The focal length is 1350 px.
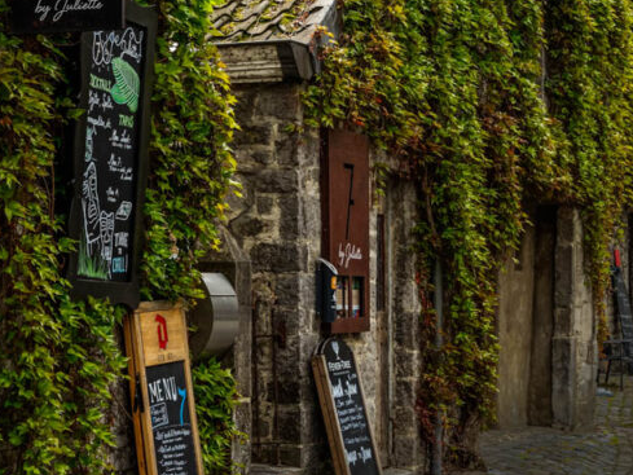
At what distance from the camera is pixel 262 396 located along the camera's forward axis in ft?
31.7

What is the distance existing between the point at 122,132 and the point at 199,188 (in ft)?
3.08

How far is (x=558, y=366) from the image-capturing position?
607 inches

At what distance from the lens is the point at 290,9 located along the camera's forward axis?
1030 cm

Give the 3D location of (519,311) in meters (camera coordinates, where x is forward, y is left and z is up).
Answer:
(15.50, -2.27, -0.83)

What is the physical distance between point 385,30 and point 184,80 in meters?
3.48

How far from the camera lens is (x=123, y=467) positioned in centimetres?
718

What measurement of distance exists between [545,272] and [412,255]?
14.4 ft

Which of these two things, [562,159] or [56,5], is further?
[562,159]

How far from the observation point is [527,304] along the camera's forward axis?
1572 centimetres

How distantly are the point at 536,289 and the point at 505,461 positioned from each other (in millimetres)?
3729

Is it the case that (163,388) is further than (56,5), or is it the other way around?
(163,388)

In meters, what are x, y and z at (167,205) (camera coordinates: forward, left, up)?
(7.56, 0.84, 0.18)

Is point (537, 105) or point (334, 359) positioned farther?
point (537, 105)

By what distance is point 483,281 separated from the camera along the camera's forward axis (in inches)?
493

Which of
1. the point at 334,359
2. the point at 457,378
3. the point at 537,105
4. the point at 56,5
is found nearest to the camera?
the point at 56,5

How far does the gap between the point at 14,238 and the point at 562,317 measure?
33.8ft

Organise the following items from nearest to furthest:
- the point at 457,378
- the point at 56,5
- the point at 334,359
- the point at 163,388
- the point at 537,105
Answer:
1. the point at 56,5
2. the point at 163,388
3. the point at 334,359
4. the point at 457,378
5. the point at 537,105

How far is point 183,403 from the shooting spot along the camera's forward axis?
24.7 ft

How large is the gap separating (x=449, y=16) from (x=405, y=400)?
11.2ft

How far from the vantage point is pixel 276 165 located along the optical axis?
9535mm

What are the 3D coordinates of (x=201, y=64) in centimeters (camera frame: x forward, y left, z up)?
(781, 67, 101)

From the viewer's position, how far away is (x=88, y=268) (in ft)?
22.0
